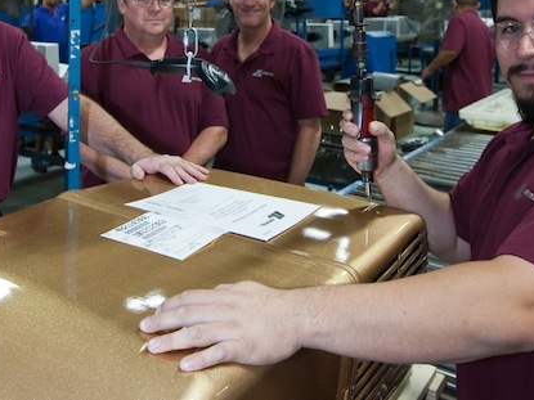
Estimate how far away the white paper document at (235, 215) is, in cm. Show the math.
Edges: (126, 204), (319, 207)
Real size ≈ 33.8 cm
Size in pixels = √((319 - 126)² + (207 - 204)²) = 193 px
Focal length ≈ 630 px
Depth = focal length × real size / size in pixels = 630 × 33.8 / 193 = 110.3 cm
